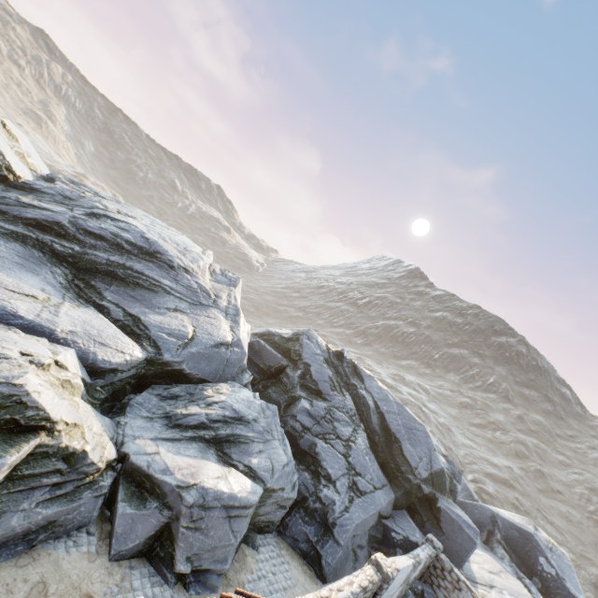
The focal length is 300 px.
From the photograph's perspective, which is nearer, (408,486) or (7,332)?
(7,332)

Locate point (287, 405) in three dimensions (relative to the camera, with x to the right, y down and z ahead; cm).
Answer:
(-66, 600, 1678)

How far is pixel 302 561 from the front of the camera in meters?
11.9

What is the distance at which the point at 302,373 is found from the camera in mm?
18172

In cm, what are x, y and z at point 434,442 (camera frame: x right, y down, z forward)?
(861, 915, 1908)

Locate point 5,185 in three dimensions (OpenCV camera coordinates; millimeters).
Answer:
(-14235, -5500, 14484)

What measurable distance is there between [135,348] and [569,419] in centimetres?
9945

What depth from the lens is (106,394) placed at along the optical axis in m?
10.1

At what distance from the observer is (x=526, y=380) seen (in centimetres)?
7850

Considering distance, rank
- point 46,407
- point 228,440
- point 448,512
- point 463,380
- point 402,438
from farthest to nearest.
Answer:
point 463,380
point 402,438
point 448,512
point 228,440
point 46,407

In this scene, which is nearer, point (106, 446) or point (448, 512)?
point (106, 446)

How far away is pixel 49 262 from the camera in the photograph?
12.2 m

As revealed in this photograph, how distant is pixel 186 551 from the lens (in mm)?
8211

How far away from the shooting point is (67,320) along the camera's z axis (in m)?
9.78

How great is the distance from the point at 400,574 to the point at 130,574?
8.47m

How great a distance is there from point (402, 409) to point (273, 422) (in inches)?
398

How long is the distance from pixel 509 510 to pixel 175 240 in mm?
43465

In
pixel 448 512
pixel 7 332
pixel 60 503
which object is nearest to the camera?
pixel 60 503

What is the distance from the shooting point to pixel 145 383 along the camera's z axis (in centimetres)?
1216

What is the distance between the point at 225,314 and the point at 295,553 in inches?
438

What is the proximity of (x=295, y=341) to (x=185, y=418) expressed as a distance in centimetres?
1055

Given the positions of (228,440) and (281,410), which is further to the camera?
(281,410)

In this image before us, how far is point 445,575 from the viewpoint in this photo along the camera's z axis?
1267 cm
